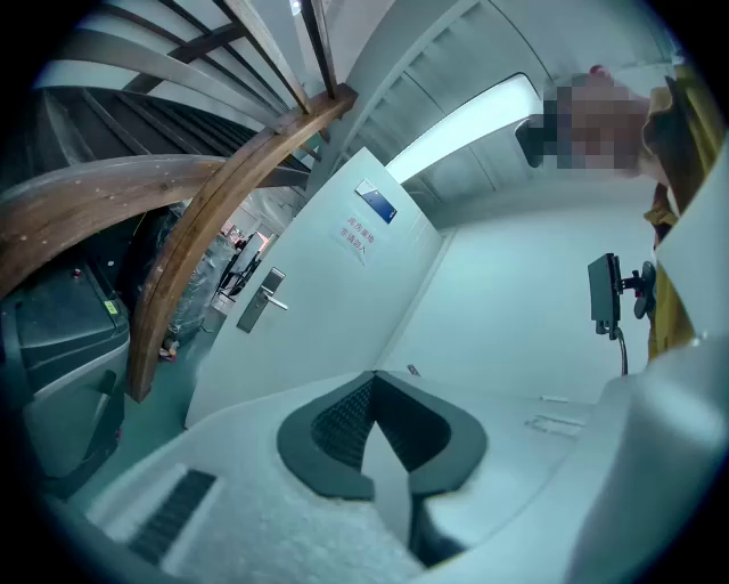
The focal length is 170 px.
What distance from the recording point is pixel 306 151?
1.110 meters

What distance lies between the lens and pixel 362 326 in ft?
3.247

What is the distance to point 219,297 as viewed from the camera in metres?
3.000

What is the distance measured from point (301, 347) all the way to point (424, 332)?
0.677 m

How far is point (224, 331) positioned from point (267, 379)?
1.084 ft

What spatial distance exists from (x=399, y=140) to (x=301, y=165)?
135.1 centimetres

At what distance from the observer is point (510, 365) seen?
53.8cm

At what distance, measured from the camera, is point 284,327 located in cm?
79.8

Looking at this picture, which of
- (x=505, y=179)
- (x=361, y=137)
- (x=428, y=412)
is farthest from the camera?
(x=361, y=137)

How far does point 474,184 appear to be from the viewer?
1093 millimetres

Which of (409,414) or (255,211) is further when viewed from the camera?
(255,211)

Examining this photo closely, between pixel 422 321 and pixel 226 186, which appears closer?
pixel 226 186

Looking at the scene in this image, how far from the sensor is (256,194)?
10.203 feet

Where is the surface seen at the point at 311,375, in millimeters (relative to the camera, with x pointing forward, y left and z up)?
(885, 307, -481)

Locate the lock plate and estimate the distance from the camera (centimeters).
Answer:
(260, 302), 73.1 centimeters

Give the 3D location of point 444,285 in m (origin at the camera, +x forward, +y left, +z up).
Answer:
(0.991, -0.477, 0.028)

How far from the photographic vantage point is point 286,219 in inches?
144.38

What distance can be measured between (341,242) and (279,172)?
0.974 metres
